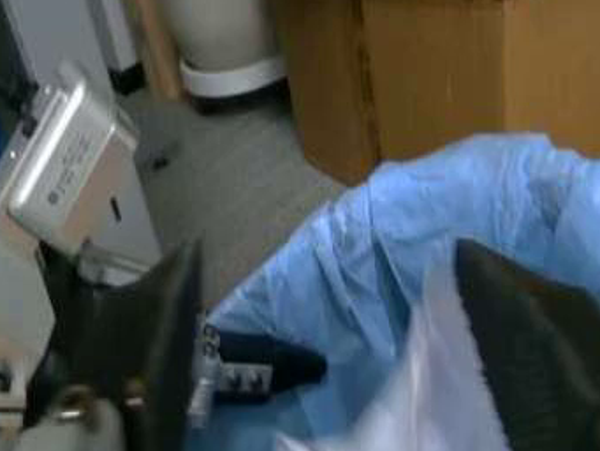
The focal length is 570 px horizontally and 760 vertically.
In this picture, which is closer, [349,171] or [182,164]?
[349,171]

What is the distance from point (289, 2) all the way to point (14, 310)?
95.4 cm

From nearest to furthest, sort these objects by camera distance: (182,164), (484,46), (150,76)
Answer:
(484,46), (182,164), (150,76)

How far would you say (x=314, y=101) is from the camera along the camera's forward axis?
3.651 ft

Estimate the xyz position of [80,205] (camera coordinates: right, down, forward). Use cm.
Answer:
(-7.0, -0.5, 17.6)

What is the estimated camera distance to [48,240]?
0.18 m

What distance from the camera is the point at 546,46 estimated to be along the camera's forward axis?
79.7 cm

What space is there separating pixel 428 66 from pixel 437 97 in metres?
0.04

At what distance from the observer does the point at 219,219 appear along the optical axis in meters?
1.14

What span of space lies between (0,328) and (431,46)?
29.31 inches

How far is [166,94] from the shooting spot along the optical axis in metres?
1.65

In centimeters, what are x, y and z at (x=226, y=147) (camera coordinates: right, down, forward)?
(-17.9, -14.0, 136.5)

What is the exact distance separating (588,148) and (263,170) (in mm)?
626

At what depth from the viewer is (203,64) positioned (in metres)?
1.42

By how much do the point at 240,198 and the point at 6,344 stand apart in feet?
3.32

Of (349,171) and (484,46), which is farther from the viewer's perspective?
(349,171)

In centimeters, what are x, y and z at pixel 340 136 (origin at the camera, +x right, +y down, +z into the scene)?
(7.4, -12.4, 108.1)

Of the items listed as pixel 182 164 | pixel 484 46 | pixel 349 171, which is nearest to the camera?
pixel 484 46

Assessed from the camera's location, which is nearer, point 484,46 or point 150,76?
point 484,46

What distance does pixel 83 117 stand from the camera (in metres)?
0.17

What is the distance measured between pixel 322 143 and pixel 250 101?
0.44 metres

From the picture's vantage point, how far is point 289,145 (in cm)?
130.7

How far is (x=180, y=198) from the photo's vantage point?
123.2 centimetres
